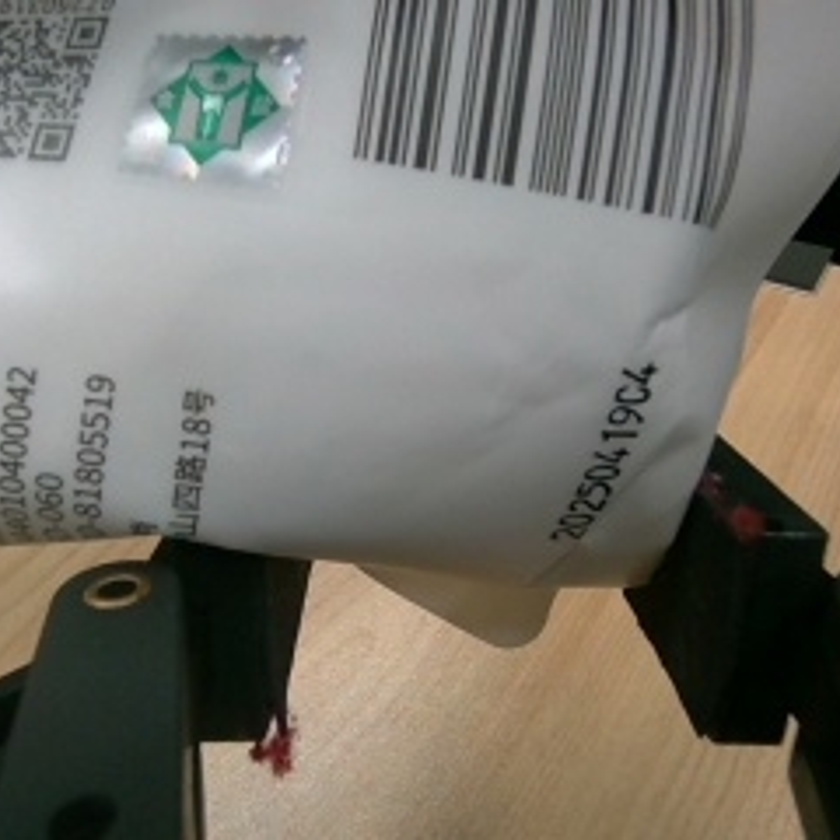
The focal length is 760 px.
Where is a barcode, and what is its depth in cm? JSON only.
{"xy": [554, 96], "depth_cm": 5.4}
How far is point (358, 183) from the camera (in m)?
0.053
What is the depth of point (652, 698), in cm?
16.8
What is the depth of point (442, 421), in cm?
5.6
